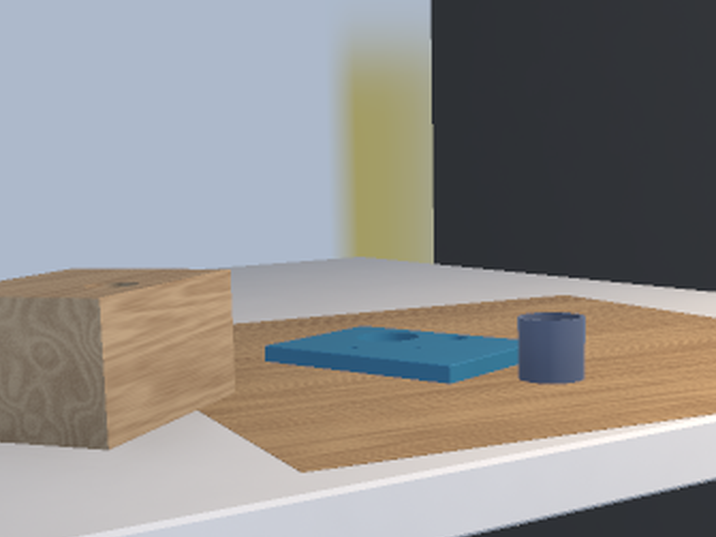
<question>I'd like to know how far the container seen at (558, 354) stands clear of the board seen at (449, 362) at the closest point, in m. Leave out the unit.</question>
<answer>0.018</answer>
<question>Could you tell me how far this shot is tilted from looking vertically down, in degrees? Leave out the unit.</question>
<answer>85</answer>
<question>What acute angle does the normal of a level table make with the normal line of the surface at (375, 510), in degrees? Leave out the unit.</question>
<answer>90</answer>
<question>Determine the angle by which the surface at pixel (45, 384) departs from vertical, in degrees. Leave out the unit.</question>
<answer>0</answer>
